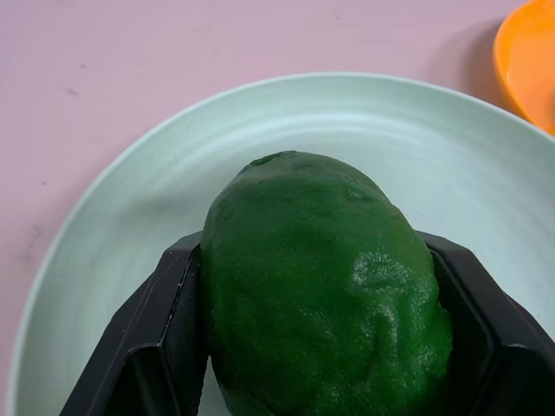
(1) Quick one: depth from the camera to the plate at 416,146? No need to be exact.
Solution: In this image, the depth of the plate at 416,146 is roughly 15 centimeters.
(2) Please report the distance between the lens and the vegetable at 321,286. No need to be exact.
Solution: In camera coordinates, the vegetable at 321,286 has a depth of 6 centimeters.
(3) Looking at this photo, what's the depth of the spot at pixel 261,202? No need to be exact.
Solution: The camera sees the spot at pixel 261,202 at a depth of 7 centimeters.
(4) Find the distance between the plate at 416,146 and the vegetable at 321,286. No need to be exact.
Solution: The vegetable at 321,286 lies at a distance from the plate at 416,146 of about 12 centimeters.
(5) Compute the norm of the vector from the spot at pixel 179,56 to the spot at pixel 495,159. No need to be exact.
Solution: Taking depth into account, the spot at pixel 179,56 and the spot at pixel 495,159 are 18 centimeters apart.
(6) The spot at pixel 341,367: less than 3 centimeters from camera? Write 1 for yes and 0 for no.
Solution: 0
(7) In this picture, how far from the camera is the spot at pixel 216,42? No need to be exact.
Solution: From the viewpoint of this photo, the spot at pixel 216,42 is 21 centimeters away.
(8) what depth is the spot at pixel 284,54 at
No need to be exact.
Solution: From the look of it, the spot at pixel 284,54 is 20 centimeters from the camera.
